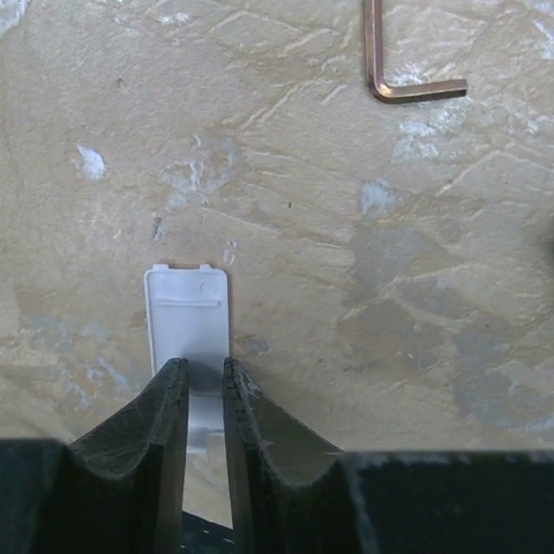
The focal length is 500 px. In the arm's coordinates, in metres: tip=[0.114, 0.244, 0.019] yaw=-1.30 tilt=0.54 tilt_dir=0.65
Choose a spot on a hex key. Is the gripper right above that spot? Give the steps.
Hex key: pixel (444, 89)
Where the gripper would land: (209, 362)
Offset right in the image ≈ 0.056 m
Offset up in the image ≈ 0.078 m
Image right, in the arm's axes = (cos(yaw), sin(yaw)) = (cos(-1.30), sin(-1.30)) = (0.267, -0.964)
Image up, in the arm's axes = (-sin(yaw), cos(yaw)) = (0.964, 0.267)
Move = offset right × image right + offset up × image up = 0.056 × (0.267, -0.964) + 0.078 × (0.964, 0.267) = (0.090, -0.033) m
New position = tip + move = (0.114, 0.244) + (0.090, -0.033) = (0.204, 0.211) m
Length of the move = √(0.090² + (-0.033)²) = 0.096 m
Lined up (within 0.02 m)? 0.096 ≥ 0.02, so no
